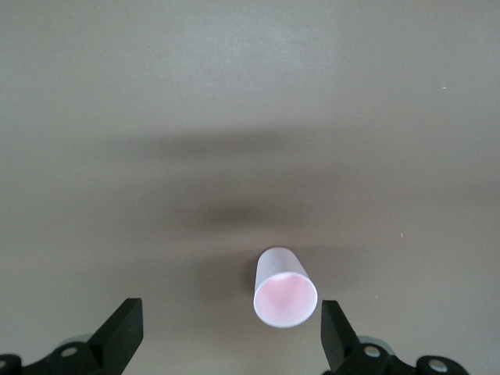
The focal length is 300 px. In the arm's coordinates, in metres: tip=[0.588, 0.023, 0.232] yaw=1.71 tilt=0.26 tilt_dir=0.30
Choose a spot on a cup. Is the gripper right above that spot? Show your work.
Cup: pixel (294, 305)
Spot straight below the gripper: (235, 177)
Offset right in the picture ~ 0.068 m
Offset up in the picture ~ -0.152 m
Picture right, in the arm's axes = (cos(yaw), sin(yaw)) = (cos(1.71), sin(1.71)) = (-0.139, 0.990)
Picture up, in the arm's axes = (-sin(yaw), cos(yaw)) = (-0.990, -0.139)
Move = offset right * picture right + offset up * picture up = 0.068 * (-0.139, 0.990) + (-0.152) * (-0.990, -0.139) = (0.141, 0.088) m
Goal = tip + move = (0.588, 0.023) + (0.141, 0.088) = (0.729, 0.111) m
Distance to move = sqrt(0.141**2 + 0.088**2) = 0.166 m
Lined up (within 0.02 m)? 0.166 >= 0.02, so no
